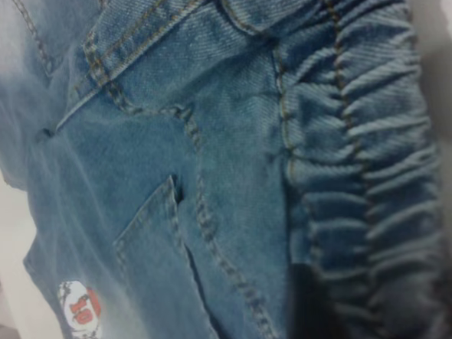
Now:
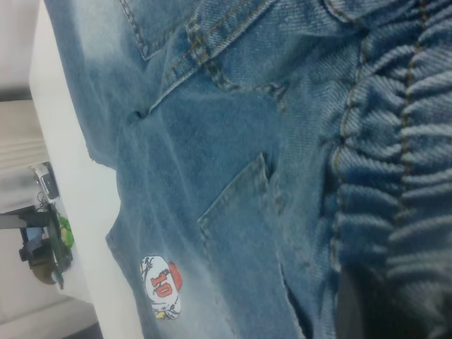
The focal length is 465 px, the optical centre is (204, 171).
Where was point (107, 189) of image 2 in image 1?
[25, 211]
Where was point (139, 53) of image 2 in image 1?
[43, 70]
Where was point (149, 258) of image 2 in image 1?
[67, 283]
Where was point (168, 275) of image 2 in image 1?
[88, 300]
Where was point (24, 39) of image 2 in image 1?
out of view
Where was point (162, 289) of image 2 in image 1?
[82, 316]
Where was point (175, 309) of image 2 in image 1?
[96, 336]
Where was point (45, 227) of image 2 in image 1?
out of view
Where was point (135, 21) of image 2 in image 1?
[39, 37]
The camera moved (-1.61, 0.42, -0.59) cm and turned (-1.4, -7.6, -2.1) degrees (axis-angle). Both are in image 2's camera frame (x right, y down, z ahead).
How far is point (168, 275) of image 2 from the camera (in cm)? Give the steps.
Match in image 1: (88, 300)
Lens distortion: small
Corrected for the turn = (88, 300) rotated by (1.4, 7.6, 2.1) degrees = (148, 282)
Disparity in x = 148 - 168 = -20 px
Pixels from centre = 148 - 204 = -56 px
Depth = (focal length * move right - pixels from centre * move ahead) / disparity = (465 * (-1.61) - (-56) * (-0.59)) / (-20) = (-748.65 - 33.04) / (-20) = -781.69 / (-20) = 39.1 cm
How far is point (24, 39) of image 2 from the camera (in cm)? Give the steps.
Match in image 1: out of view, so can't triangulate
Depth: about 83.3 cm
